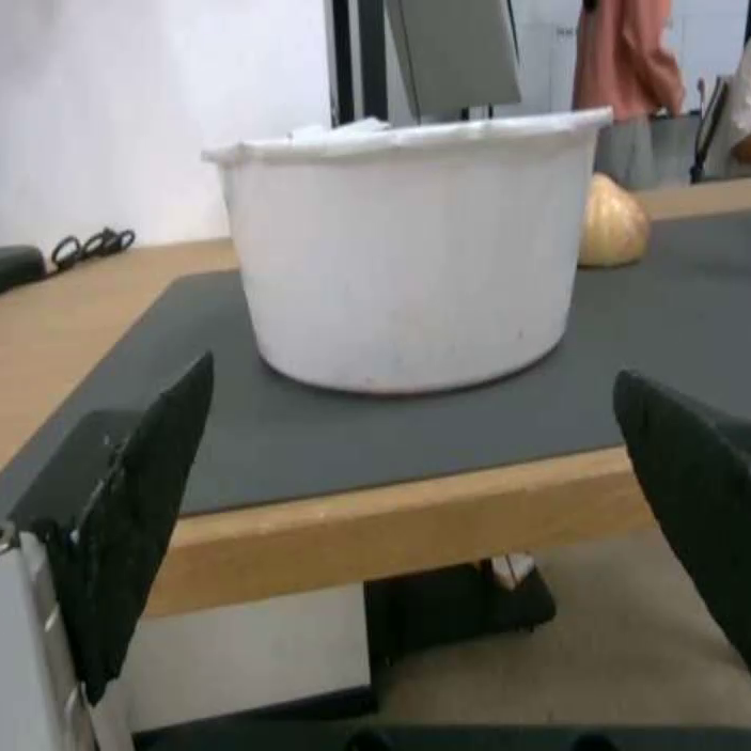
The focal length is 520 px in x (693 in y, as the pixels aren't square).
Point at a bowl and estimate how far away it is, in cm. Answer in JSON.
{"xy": [405, 257], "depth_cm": 24.1}
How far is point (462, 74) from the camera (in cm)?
184.9
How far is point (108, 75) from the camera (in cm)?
73.9
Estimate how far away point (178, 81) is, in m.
0.752
